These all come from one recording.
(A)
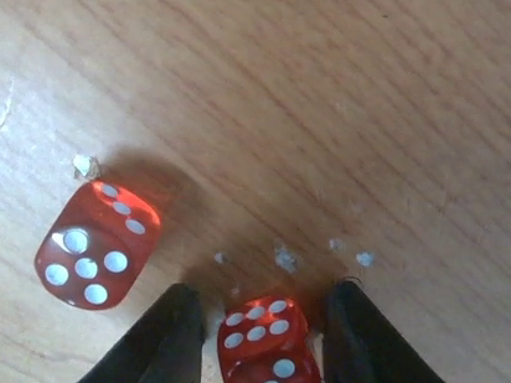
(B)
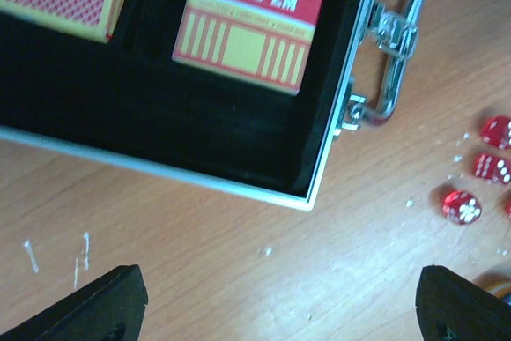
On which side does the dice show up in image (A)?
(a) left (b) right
a
